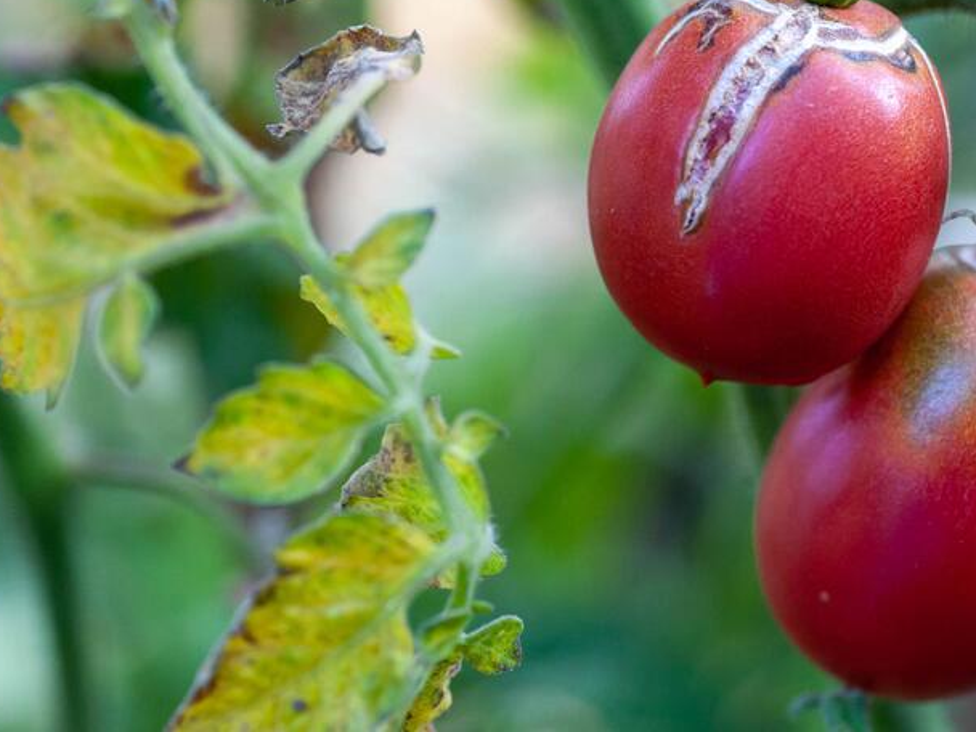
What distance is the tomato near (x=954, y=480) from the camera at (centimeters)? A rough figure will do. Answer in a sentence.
In camera coordinates, the tomato near (x=954, y=480) has a depth of 41cm.
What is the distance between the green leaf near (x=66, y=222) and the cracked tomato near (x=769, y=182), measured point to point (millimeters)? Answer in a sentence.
The estimated distance from the cracked tomato near (x=769, y=182) to the green leaf near (x=66, y=222) is 103mm.
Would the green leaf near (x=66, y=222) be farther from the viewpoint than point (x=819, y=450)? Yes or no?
no
